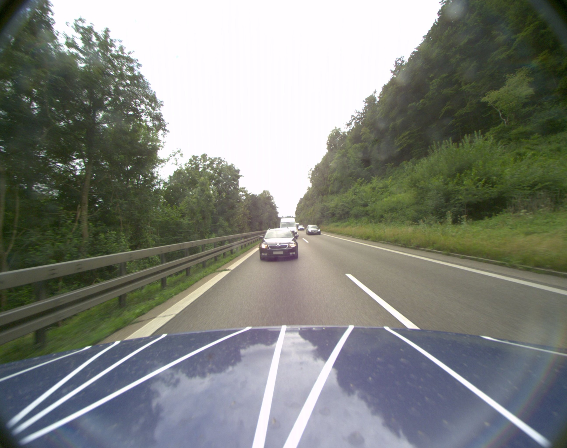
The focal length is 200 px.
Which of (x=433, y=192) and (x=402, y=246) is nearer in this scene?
(x=402, y=246)

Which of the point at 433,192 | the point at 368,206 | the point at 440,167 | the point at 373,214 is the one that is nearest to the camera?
the point at 433,192

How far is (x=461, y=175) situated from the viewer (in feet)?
55.6

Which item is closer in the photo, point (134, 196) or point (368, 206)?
point (134, 196)

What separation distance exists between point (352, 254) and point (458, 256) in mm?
4415

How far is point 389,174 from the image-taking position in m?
56.1

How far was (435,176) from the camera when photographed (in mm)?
19800

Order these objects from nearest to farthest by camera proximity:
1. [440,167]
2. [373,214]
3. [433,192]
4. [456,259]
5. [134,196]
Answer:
[456,259]
[134,196]
[433,192]
[440,167]
[373,214]

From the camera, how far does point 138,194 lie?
12.2m

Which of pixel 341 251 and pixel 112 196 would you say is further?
pixel 341 251

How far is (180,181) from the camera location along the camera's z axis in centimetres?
2958

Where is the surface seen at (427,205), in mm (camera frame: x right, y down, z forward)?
(13087, -1850, 18184)

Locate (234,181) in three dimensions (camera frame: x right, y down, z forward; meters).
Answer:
(-7.81, -7.10, 31.26)

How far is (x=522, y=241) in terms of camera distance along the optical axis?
806 centimetres

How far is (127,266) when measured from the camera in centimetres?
405

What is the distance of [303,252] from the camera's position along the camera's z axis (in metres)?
12.4

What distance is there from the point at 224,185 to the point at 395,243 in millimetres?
23032

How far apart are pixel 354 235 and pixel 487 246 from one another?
13.3 meters

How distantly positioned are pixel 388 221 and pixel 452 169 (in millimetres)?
7078

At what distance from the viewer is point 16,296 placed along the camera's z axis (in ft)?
7.85

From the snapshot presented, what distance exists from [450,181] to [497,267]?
1385cm

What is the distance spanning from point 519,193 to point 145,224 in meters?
23.4

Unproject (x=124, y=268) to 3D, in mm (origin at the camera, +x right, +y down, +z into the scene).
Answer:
(-3160, 834, 3926)
